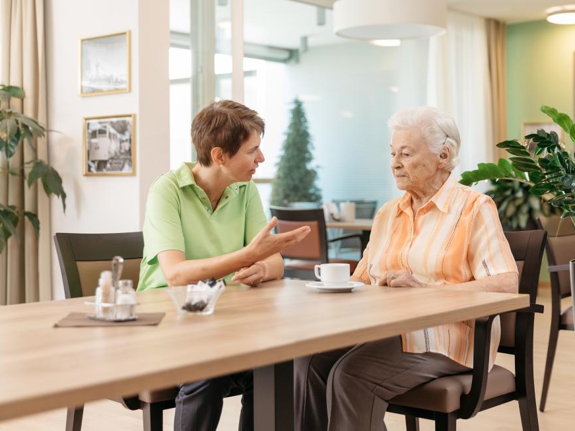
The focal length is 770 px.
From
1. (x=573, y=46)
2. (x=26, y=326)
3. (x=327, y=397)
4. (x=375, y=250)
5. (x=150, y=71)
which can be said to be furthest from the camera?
(x=573, y=46)

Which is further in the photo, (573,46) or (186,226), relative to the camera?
(573,46)

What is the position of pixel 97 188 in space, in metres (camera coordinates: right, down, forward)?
(-1.17, -0.17, 4.76)

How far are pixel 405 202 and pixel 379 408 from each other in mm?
727

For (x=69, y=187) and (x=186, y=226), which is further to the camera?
(x=69, y=187)

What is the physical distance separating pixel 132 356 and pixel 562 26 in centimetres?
772

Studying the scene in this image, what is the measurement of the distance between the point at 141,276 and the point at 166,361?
1.28 m

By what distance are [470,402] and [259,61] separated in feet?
16.7

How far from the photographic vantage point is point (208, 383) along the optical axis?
81.1 inches

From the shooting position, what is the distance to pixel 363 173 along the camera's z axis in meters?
7.77

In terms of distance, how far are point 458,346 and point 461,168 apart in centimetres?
566

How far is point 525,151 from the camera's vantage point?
2.27 meters

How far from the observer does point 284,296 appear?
1.91 metres

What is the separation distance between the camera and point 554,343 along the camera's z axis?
3504 mm

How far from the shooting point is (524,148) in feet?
7.47

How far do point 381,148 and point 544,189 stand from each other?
551cm

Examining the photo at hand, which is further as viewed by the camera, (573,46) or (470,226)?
(573,46)

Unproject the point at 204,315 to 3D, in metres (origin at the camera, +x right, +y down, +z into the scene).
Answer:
(-0.17, 0.21, 1.58)

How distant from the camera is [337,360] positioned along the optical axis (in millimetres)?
2225

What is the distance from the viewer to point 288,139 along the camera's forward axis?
24.1ft

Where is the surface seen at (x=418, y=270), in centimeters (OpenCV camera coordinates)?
(39, 16, 230)

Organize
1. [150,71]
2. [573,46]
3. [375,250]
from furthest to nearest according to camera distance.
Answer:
1. [573,46]
2. [150,71]
3. [375,250]

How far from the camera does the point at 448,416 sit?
1986mm
